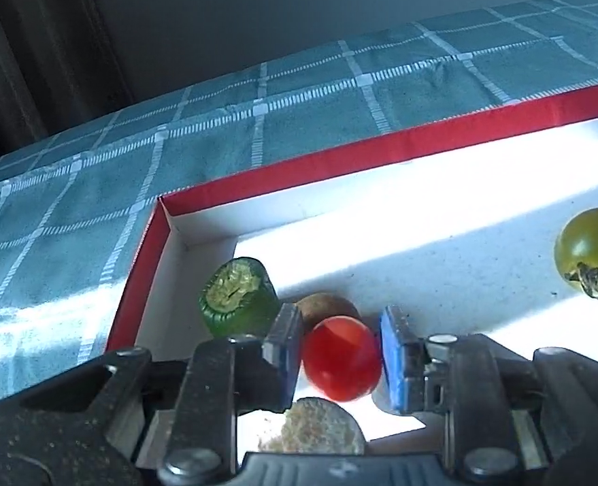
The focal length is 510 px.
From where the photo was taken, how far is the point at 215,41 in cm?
111.2

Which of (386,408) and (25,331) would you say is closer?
(386,408)

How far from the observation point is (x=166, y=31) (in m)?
1.114

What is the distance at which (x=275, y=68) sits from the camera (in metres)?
0.515

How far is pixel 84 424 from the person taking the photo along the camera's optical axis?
7.0cm

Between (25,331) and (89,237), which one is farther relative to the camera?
(89,237)

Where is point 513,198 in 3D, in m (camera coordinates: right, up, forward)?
(0.104, 0.021, 0.231)

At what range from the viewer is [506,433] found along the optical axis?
0.067 meters

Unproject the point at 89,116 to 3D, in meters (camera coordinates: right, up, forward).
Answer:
(-0.502, 0.289, 1.107)

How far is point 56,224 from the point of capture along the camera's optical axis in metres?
0.356

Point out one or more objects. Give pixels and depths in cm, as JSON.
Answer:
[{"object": "red-rimmed white cardboard tray", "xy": [493, 129], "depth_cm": 24.4}, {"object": "small red cherry tomato", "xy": [341, 359], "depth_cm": 14.7}]

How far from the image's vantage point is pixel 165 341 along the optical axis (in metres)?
0.221

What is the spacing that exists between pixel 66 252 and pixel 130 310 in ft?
0.461

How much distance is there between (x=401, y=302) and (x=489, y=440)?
13.8cm

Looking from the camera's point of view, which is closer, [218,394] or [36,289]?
[218,394]

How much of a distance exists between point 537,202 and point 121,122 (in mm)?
439

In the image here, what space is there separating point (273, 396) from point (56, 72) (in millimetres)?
1122

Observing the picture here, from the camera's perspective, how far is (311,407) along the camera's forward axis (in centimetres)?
13.2
